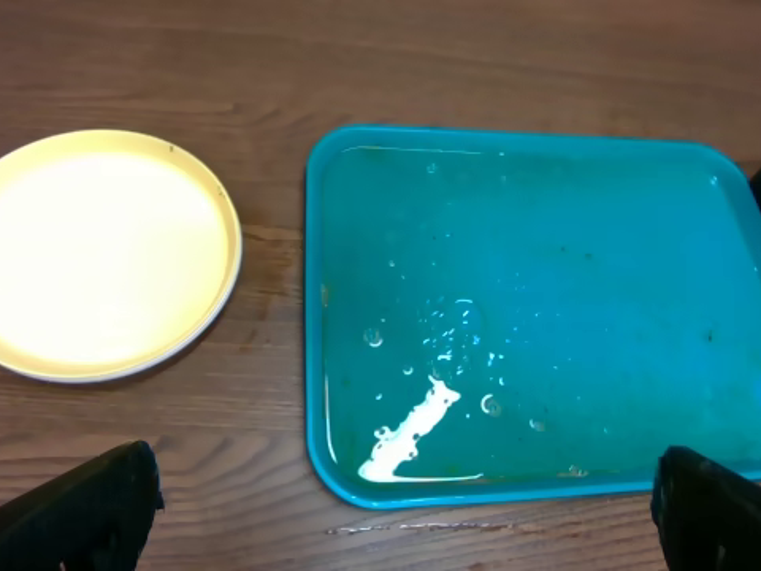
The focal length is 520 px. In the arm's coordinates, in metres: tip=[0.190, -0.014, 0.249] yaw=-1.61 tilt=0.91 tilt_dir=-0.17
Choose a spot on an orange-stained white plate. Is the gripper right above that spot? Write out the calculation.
Orange-stained white plate: pixel (89, 245)
Spot straight below the gripper: (332, 511)
Gap right in the image: about -0.185 m
Gap up in the image: about 0.170 m
Image right, in the arm's axes = (cos(yaw), sin(yaw)) = (cos(-1.61), sin(-1.61)) = (-0.039, -0.999)
Image up, in the arm's axes = (-sin(yaw), cos(yaw)) = (0.999, -0.039)
Move = gap right * image right + gap up * image up = -0.185 * (-0.039, -0.999) + 0.170 * (0.999, -0.039) = (0.177, 0.178) m
Target = tip + move = (0.190, -0.014) + (0.177, 0.178) = (0.367, 0.164) m
Distance to move = sqrt(0.177^2 + 0.178^2) = 0.251 m
Lined up (within 0.02 m)? 0.251 >= 0.02, so no
